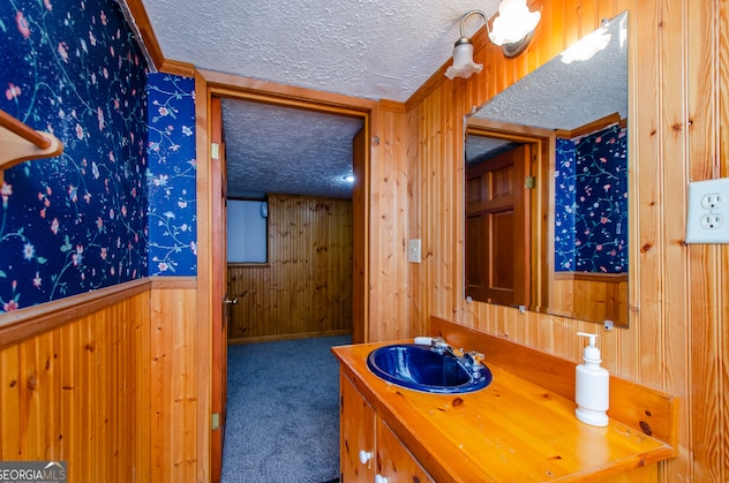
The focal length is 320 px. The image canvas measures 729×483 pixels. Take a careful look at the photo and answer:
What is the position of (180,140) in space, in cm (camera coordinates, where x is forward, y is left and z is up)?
(155, 90, 50)

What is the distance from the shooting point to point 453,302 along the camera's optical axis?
1481 mm

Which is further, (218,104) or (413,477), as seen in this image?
(218,104)

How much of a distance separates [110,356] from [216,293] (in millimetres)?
637

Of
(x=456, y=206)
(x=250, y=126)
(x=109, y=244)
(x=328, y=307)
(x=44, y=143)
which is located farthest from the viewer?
(x=328, y=307)

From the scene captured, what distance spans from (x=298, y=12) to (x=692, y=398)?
159 centimetres

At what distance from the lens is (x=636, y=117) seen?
794 mm

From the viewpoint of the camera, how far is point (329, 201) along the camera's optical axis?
189 inches

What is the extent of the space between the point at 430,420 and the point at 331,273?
4095 mm

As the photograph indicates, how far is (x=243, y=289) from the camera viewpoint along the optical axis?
435 centimetres

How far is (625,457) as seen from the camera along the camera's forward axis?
0.66 meters

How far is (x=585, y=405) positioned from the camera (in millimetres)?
787

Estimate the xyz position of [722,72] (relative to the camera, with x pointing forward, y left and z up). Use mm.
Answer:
(640, -722, 342)

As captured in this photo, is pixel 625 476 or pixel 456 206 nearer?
pixel 625 476

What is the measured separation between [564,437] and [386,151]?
5.15 ft

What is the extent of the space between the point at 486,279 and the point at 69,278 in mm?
1371

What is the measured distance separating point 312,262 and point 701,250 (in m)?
4.33

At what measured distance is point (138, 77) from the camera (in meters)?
1.37

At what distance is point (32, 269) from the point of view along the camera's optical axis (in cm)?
68

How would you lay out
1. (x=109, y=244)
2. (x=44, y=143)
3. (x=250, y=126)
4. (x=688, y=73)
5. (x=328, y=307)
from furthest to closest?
(x=328, y=307) > (x=250, y=126) > (x=109, y=244) > (x=688, y=73) > (x=44, y=143)

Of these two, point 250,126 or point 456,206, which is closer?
point 456,206

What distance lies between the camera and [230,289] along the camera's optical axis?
4.30m

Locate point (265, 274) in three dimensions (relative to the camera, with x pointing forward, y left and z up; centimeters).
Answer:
(447, 139, -47)
